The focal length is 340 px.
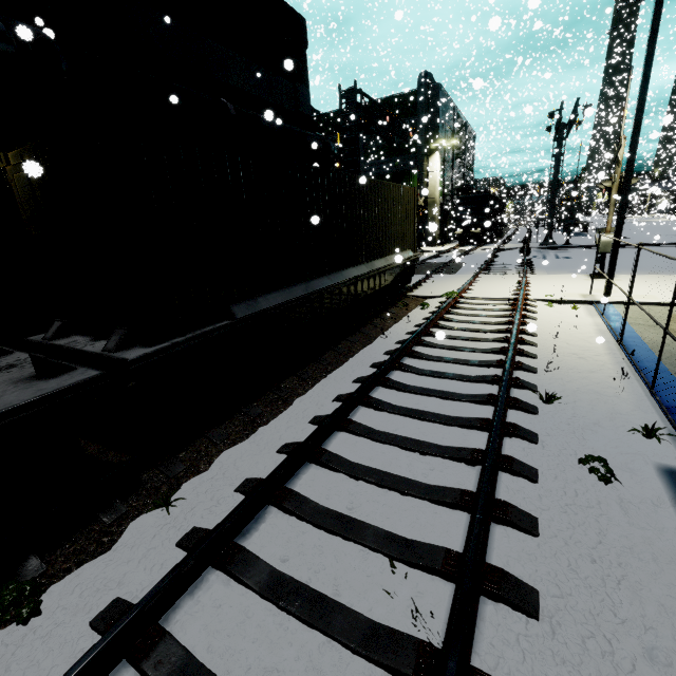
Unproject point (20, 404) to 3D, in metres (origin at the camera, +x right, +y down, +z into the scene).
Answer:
(-2.91, 0.60, 3.10)

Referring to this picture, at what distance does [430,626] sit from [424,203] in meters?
36.7

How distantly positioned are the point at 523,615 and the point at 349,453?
7.69 feet

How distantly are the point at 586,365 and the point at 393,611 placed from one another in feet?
20.4

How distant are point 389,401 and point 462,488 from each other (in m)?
2.06

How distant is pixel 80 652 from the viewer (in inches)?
96.7

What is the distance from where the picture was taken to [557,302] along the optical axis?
36.9 ft

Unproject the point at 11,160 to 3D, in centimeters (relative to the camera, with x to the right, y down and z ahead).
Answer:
(-462, -251, 477)

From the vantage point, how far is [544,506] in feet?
11.2

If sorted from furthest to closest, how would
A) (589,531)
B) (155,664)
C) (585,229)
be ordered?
(585,229)
(589,531)
(155,664)

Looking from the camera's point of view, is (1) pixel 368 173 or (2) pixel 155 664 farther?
(1) pixel 368 173

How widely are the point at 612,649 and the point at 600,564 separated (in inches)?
27.3

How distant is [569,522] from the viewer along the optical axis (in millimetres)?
3262

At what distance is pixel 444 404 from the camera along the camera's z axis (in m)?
5.45

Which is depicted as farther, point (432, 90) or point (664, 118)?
point (432, 90)

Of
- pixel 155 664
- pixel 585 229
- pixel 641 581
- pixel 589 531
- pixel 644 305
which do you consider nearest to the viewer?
pixel 155 664

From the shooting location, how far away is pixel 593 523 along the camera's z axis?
327 centimetres

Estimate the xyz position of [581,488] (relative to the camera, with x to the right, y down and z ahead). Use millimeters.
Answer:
(2638, 1631, 3662)

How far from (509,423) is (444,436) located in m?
0.88

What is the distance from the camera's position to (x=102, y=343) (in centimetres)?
477

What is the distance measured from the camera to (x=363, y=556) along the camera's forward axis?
120 inches

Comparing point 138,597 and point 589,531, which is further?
point 589,531

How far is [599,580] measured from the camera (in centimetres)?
275
